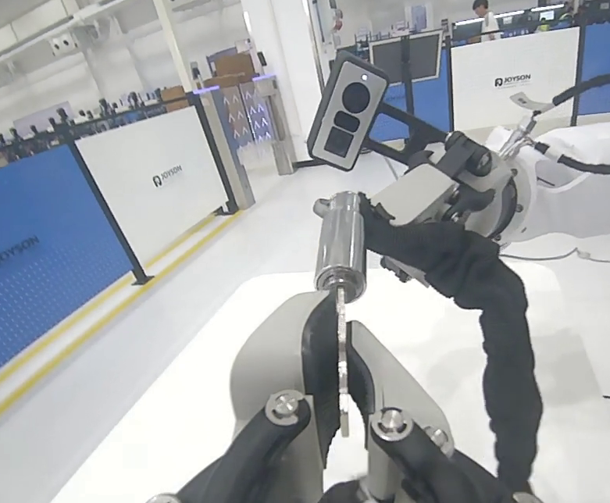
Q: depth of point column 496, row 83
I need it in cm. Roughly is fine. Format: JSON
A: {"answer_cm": 373}
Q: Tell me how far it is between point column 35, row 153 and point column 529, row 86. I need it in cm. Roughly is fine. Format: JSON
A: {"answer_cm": 411}
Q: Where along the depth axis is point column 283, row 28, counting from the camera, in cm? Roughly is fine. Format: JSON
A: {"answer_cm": 422}
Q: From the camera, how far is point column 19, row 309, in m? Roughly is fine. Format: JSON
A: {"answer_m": 2.31}
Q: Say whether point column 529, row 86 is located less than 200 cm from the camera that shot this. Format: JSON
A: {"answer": false}
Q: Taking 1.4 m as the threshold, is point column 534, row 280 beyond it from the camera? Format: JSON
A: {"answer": false}
